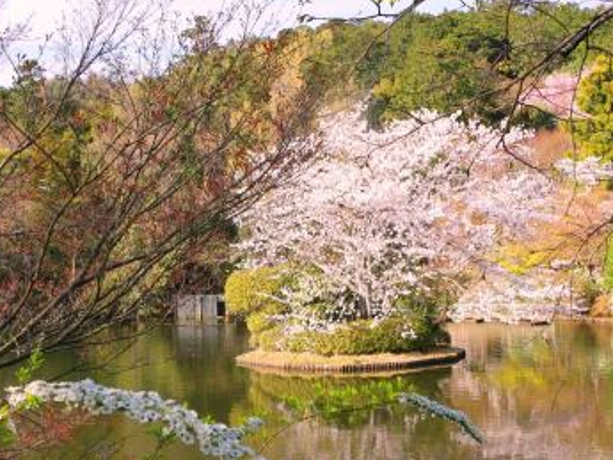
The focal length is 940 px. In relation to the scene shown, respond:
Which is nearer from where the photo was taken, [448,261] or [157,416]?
[157,416]

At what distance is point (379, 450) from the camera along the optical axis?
898cm

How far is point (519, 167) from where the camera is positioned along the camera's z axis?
16.5 m

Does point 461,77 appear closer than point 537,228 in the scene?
Yes

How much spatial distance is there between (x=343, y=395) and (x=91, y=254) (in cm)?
143

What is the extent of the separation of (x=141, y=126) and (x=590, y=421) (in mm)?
7633

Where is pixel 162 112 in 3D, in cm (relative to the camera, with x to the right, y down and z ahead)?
(-53, -43, 349)

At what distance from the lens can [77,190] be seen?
3128 millimetres

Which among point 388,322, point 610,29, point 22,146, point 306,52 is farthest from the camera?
point 610,29

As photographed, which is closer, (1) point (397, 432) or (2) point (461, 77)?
(2) point (461, 77)

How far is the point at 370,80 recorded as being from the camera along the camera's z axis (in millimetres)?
23710

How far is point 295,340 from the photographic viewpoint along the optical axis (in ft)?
47.3

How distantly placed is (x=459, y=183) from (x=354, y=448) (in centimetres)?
683

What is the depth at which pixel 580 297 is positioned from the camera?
60.0 ft

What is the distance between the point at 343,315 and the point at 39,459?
27.4 ft

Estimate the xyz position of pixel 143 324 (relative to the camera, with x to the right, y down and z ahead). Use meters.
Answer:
(-0.80, 0.46, 4.57)

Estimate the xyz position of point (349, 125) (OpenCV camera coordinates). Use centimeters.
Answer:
(68, -170, 1541)

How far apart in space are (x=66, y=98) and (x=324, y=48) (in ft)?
6.05

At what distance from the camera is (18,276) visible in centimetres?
499

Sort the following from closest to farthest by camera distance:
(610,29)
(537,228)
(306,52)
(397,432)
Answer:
(306,52), (397,432), (537,228), (610,29)

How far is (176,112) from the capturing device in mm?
3475

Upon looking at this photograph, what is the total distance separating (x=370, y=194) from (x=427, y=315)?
211 cm

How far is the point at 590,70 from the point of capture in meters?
23.7
